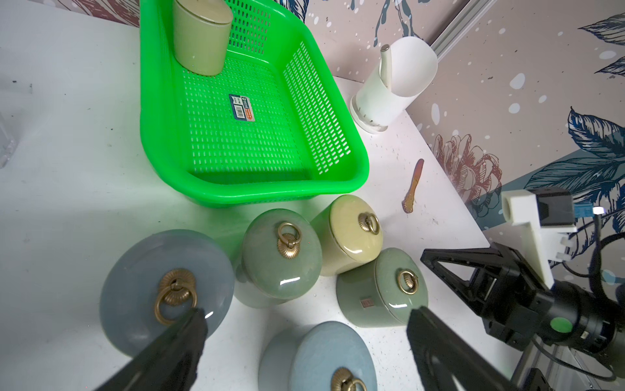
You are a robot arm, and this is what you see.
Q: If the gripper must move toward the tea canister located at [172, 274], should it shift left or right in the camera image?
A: left
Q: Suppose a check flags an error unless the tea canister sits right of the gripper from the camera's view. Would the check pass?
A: no
